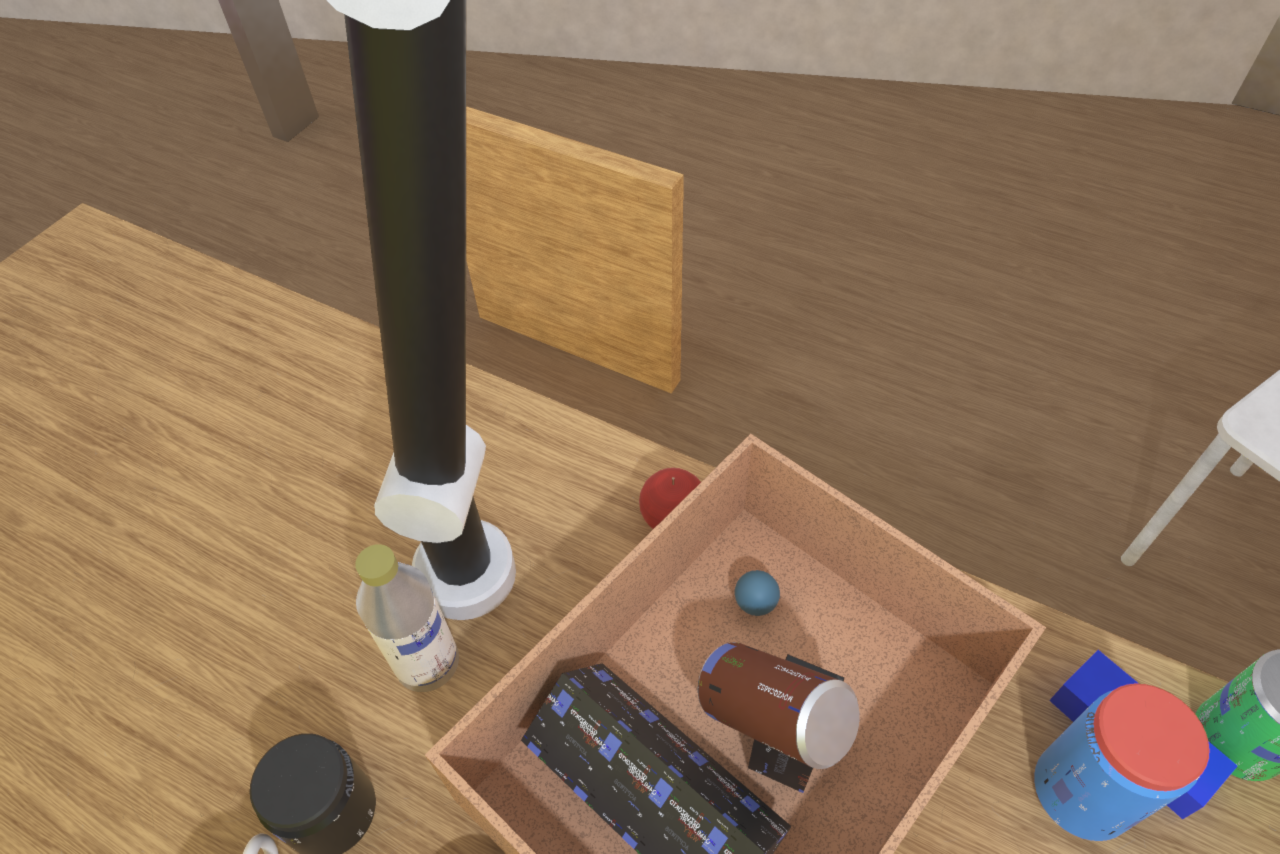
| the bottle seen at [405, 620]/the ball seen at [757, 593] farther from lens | ball |
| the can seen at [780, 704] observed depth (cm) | 67.8 |
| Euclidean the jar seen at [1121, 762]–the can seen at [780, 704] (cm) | 24.1 |
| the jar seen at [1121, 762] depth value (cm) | 64.9 |
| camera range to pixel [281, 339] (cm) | 112.1 |
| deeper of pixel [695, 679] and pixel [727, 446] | pixel [727, 446] |
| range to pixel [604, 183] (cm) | 180.5 |
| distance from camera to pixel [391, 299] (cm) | 56.7 |
